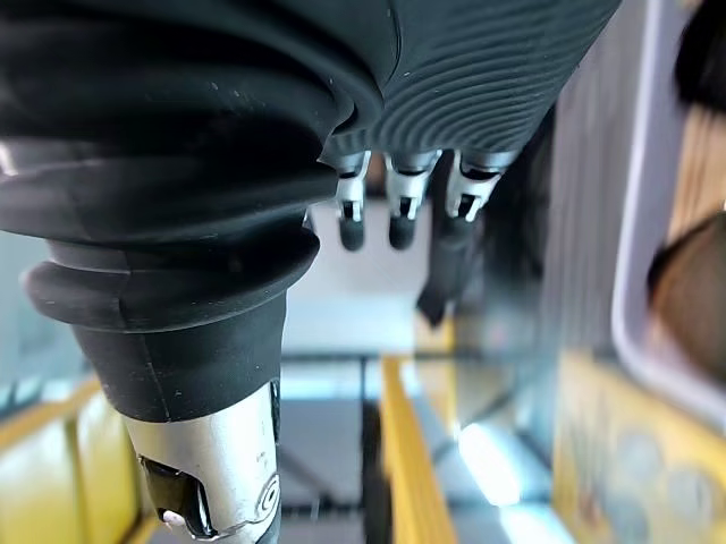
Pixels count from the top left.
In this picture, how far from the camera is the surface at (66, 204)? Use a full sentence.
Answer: In this image, the depth of the surface at (66, 204) is roughly 4.7 centimetres.
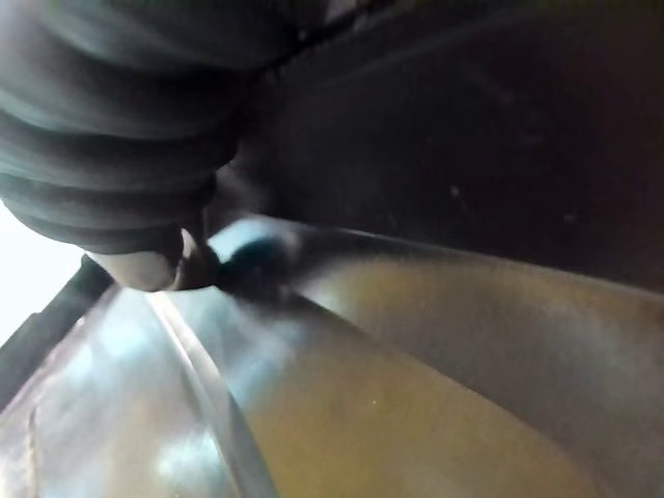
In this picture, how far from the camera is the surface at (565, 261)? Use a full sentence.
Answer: In this image, the depth of the surface at (565, 261) is roughly 4.0 centimetres.
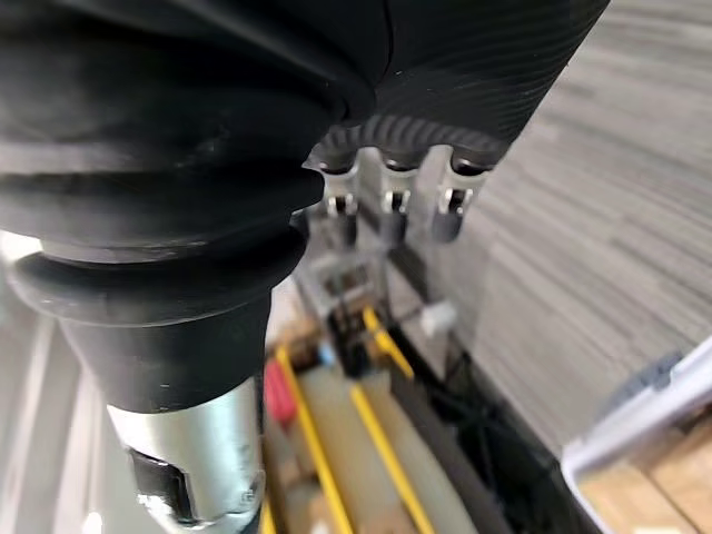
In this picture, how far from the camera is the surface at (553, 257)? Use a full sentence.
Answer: In this image, the depth of the surface at (553, 257) is roughly 98.5 centimetres.
